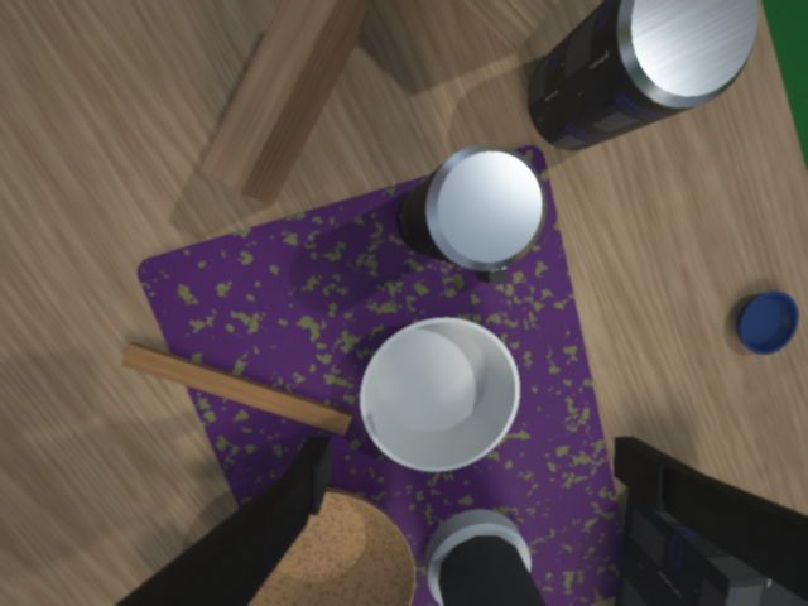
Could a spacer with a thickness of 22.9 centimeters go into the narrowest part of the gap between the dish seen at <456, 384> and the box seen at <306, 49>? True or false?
False

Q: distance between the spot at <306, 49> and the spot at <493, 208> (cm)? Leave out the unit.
12.5

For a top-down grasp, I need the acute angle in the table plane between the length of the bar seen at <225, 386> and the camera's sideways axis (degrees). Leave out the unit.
22

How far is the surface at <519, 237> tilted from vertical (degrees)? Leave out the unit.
90

